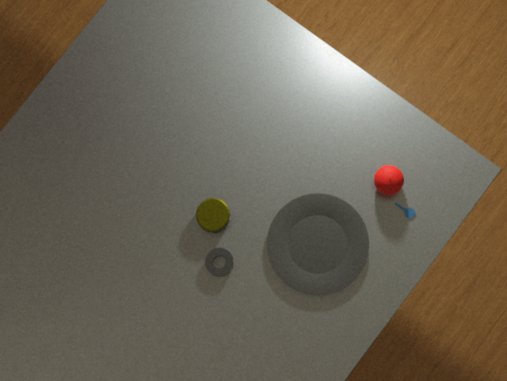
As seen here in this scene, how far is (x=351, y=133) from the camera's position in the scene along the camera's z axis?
8.668 feet

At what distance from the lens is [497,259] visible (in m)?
3.360

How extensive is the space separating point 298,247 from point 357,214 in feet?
0.552

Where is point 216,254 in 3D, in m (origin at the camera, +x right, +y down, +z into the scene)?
(-0.091, 0.158, 2.589)

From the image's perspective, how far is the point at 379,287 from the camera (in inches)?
101.33

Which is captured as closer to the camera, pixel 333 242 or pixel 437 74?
pixel 333 242

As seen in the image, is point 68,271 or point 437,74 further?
point 437,74

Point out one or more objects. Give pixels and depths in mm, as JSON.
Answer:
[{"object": "can", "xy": [213, 215], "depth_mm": 2590}]

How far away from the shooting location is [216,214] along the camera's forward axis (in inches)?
101.96

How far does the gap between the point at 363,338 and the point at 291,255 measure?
0.268m

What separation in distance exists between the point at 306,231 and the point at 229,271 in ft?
0.716

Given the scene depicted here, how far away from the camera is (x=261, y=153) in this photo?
2.646m

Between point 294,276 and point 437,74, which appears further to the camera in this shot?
point 437,74

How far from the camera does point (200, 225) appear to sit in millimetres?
2590

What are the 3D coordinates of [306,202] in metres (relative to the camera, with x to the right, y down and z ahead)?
(0.132, 0.031, 2.606)

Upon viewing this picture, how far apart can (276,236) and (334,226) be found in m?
0.147

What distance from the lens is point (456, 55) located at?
136.98 inches

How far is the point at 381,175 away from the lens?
2557 millimetres
